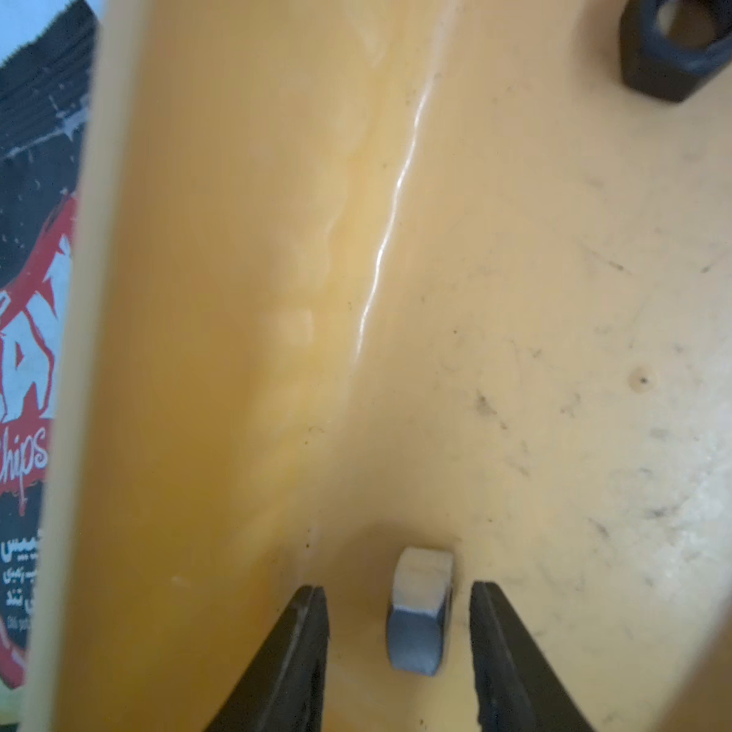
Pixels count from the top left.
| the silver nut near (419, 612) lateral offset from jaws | Right: 0.8 cm. |
